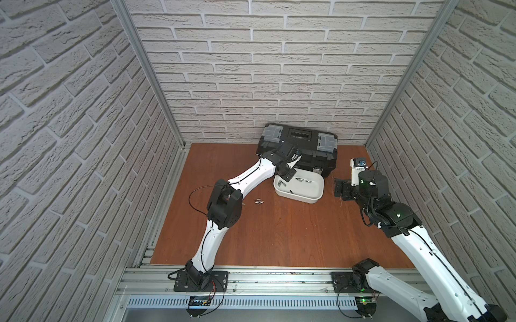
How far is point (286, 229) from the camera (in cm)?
89.3
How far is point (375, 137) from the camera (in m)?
1.181
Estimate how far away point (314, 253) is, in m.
0.828
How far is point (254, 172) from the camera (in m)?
0.627
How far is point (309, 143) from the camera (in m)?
0.996
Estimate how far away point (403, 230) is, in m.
0.451
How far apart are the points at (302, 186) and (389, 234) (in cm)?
55.7
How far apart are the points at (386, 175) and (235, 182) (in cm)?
91.2
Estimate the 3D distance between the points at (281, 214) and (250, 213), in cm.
15.2
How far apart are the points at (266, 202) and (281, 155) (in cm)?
31.8
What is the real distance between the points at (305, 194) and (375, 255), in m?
0.385
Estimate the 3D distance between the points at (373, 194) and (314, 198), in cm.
41.0
